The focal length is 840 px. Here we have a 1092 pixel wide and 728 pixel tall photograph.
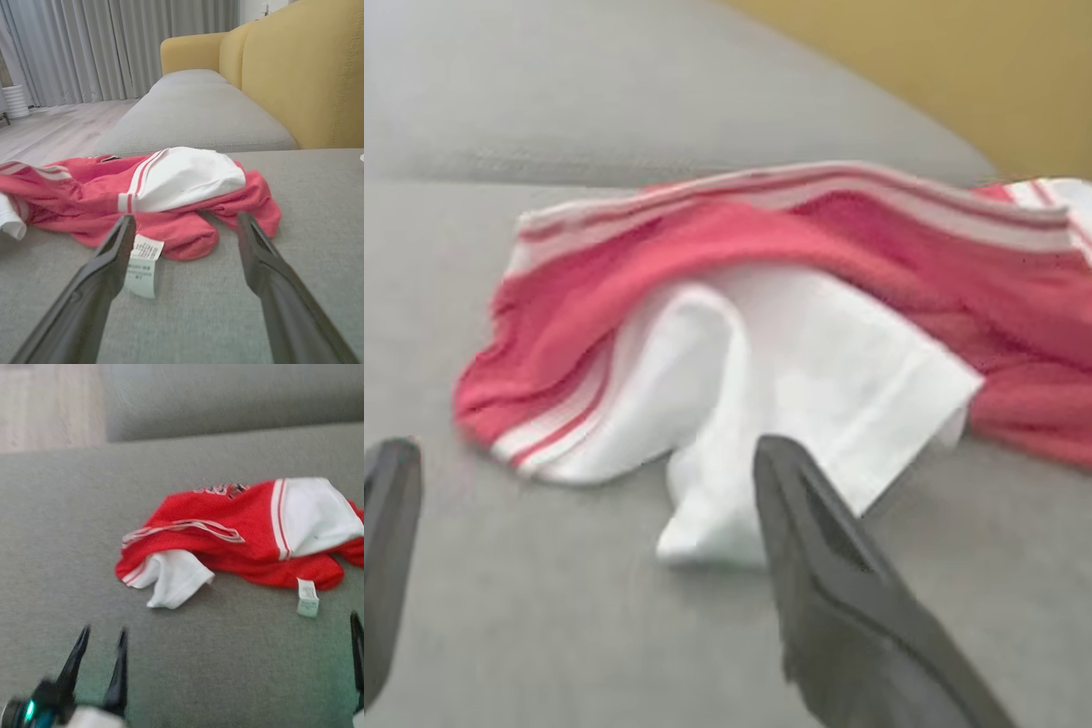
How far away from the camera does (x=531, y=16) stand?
823mm

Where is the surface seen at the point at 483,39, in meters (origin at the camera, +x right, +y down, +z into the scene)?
(-0.218, -0.289, 0.734)

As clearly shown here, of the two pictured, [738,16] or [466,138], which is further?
[738,16]

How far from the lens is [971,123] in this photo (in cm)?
89.2

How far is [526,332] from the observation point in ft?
0.74

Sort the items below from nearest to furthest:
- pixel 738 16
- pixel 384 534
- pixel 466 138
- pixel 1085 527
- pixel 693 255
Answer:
1. pixel 384 534
2. pixel 693 255
3. pixel 1085 527
4. pixel 466 138
5. pixel 738 16

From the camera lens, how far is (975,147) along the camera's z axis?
0.88m

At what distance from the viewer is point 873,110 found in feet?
2.65

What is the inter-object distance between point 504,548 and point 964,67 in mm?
834

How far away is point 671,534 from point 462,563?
1.96 inches

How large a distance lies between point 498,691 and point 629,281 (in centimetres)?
10.8

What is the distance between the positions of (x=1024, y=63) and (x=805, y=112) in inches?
9.39

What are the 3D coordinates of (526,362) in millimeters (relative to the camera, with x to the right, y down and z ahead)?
(-55, -1, 224)

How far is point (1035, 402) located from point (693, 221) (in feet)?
0.39

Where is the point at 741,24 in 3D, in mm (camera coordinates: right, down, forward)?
(13, -416, 1063)

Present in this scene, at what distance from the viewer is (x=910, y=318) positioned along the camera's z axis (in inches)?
10.40

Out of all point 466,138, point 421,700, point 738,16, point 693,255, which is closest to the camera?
point 421,700

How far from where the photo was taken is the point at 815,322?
0.766ft

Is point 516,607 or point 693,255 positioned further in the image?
point 693,255

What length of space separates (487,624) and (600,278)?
9.6cm

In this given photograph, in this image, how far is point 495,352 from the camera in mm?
223

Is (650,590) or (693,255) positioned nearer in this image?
(650,590)

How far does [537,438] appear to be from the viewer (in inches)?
8.64
